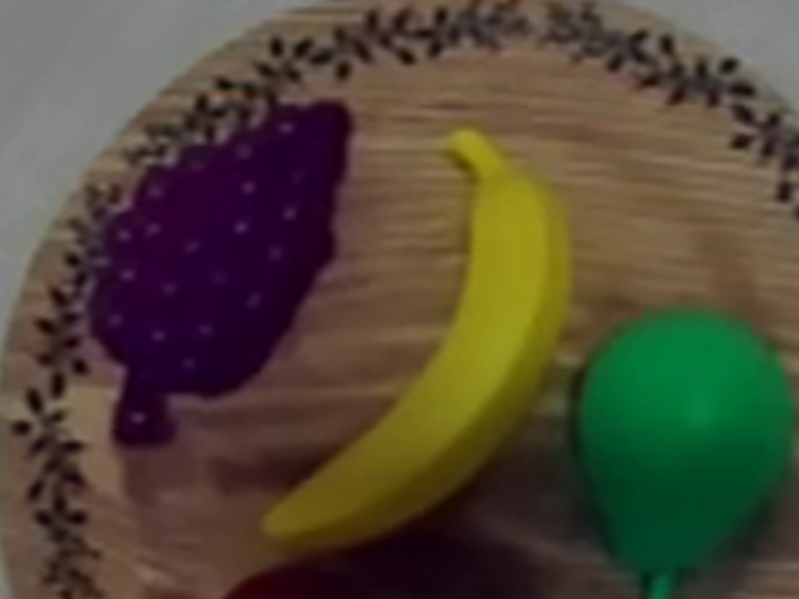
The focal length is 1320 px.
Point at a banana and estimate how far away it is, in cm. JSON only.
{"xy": [397, 472], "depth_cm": 38.7}
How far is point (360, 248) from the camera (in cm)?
43.5
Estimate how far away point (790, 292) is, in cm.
41.6
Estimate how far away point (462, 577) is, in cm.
41.1
